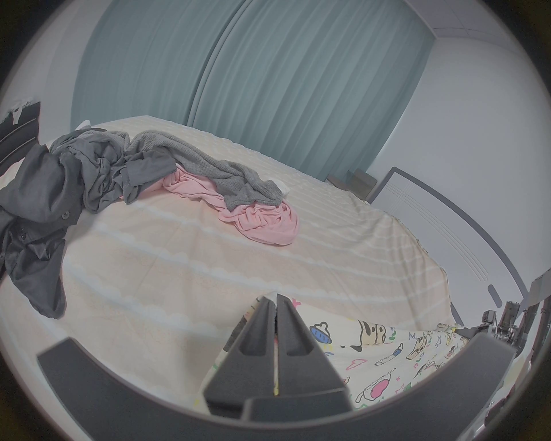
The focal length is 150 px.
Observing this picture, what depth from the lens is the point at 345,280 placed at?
0.294 metres

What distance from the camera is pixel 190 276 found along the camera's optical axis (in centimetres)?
16.8

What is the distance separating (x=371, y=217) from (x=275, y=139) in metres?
0.932

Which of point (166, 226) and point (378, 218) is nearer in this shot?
point (166, 226)

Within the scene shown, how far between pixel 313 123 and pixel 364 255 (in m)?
1.143

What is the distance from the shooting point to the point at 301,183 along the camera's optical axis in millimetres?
760

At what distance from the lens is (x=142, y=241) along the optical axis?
0.165 meters

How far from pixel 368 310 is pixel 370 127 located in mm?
1612

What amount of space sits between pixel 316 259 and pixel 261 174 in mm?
412

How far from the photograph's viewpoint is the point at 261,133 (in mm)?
1093

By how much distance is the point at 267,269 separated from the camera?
0.235m

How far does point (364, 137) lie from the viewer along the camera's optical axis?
1228mm

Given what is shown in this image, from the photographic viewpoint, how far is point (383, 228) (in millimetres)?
654

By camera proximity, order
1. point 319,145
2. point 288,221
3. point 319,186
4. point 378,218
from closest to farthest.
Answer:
1. point 288,221
2. point 378,218
3. point 319,186
4. point 319,145

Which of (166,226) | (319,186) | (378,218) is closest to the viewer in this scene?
(166,226)

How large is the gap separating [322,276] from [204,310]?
8.60 inches

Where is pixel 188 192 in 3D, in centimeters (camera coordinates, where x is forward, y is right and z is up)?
(27.3, -17.4, 5.6)

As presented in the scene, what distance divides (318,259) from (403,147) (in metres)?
1.518

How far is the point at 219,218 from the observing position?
275mm

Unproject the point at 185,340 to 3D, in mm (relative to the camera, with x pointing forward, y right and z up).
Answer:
(110, -90, -121)

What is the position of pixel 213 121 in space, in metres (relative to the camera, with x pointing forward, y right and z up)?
(0.985, -0.485, 0.777)

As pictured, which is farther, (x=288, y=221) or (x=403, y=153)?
(x=403, y=153)

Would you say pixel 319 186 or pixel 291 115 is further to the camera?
pixel 291 115
